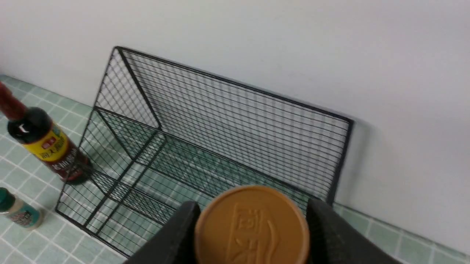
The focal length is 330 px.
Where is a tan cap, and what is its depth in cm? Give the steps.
Position in the image: (252, 227)
Opposite edges: (196, 224), (307, 224)
Size in pixels = 307 − 196 = 111 px
Actual size ≈ 3.0 cm
Distance = focal length × actual size ÷ size in pixels = 330 × 3.0 ÷ 111 = 8.9 cm
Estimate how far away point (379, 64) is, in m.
0.316
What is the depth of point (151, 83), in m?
0.567
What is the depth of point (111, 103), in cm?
70.4
